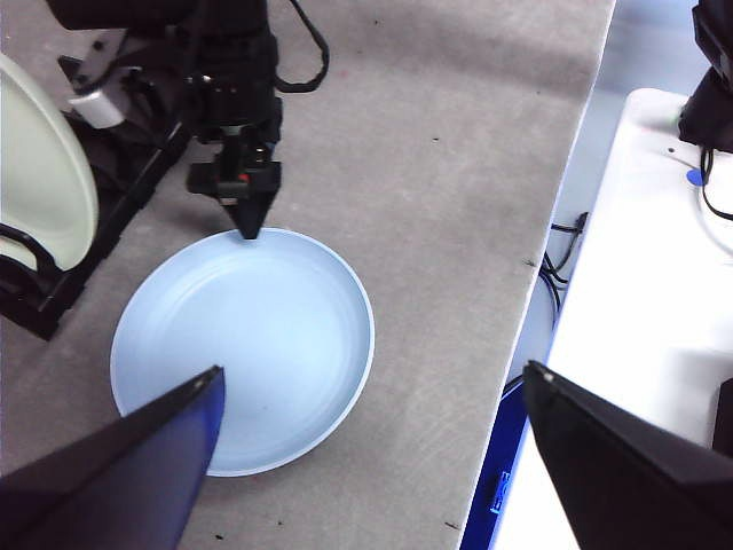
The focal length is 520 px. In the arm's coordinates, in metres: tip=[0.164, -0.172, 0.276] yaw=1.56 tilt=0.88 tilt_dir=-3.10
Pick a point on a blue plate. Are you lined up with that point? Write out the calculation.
Blue plate: at (241, 345)
Going straight down, the gripper lands at: (404, 504)
Error right in the picture ≈ -0.126 m
Error up in the picture ≈ 0.118 m
Picture right, in the arm's axes = (cos(yaw), sin(yaw)) = (cos(1.56), sin(1.56)) = (0.011, 1.000)
Picture up, in the arm's axes = (-sin(yaw), cos(yaw)) = (-1.000, 0.011)
Move = error right * picture right + error up * picture up = -0.126 * (0.011, 1.000) + 0.118 * (-1.000, 0.011) = (-0.119, -0.125) m
Target = tip + move = (0.164, -0.172) + (-0.119, -0.125) = (0.045, -0.297) m
Distance to move = sqrt((-0.119)^2 + (-0.125)^2) = 0.173 m
Lined up (within 0.02 m)? 0.173 >= 0.02, so no
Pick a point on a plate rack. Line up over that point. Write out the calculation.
Plate rack: at (113, 217)
Going straight down, the gripper lands at: (404, 504)
Error right in the picture ≈ -0.247 m
Error up in the picture ≈ 0.234 m
Picture right, in the arm's axes = (cos(yaw), sin(yaw)) = (cos(1.56), sin(1.56)) = (0.011, 1.000)
Picture up, in the arm's axes = (-sin(yaw), cos(yaw)) = (-1.000, 0.011)
Move = error right * picture right + error up * picture up = -0.247 * (0.011, 1.000) + 0.234 * (-1.000, 0.011) = (-0.237, -0.244) m
Target = tip + move = (0.164, -0.172) + (-0.237, -0.244) = (-0.073, -0.416) m
Distance to move = sqrt((-0.237)^2 + (-0.244)^2) = 0.340 m
Lined up before the move (within 0.02 m)? 0.340 >= 0.02, so no
